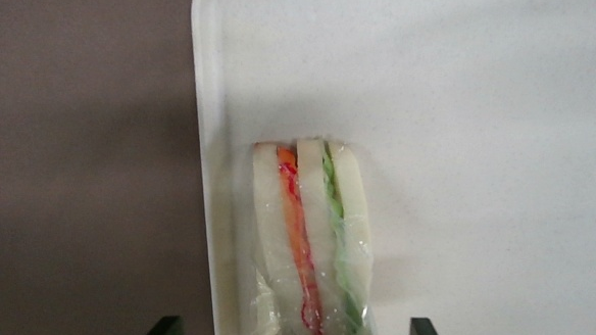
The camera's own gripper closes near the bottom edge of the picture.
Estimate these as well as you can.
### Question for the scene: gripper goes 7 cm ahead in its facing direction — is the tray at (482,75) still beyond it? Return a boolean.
False

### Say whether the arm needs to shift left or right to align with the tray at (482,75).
Right.

